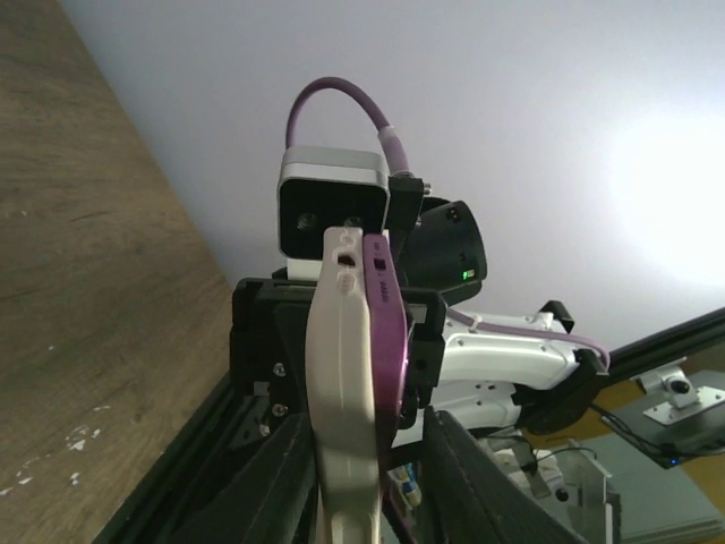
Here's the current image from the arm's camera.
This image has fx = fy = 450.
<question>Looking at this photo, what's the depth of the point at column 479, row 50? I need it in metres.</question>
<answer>The distance between the lens and the point at column 479, row 50 is 0.656 metres.</answer>
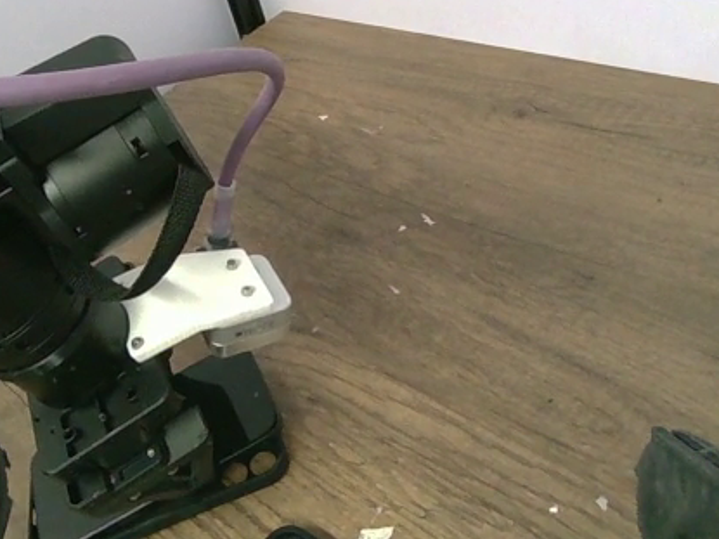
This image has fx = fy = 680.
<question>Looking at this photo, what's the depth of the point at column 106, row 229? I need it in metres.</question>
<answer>The distance between the lens and the point at column 106, row 229 is 0.244 metres.</answer>
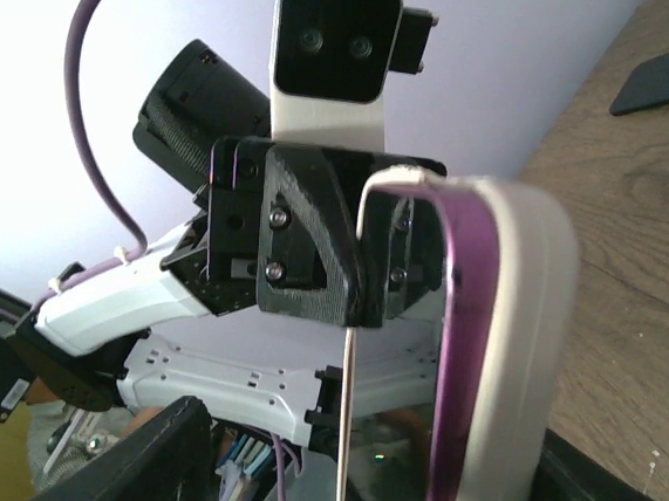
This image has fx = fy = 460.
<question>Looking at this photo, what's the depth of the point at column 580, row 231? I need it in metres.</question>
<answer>The distance between the lens and the point at column 580, row 231 is 0.481 metres.</answer>
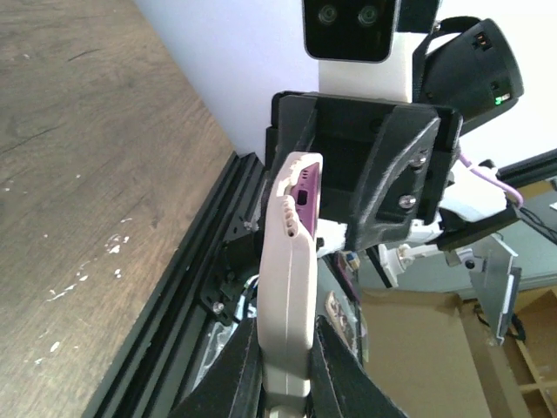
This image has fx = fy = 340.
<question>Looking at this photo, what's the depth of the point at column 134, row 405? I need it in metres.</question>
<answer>The distance between the lens and the point at column 134, row 405 is 0.323 metres.</answer>
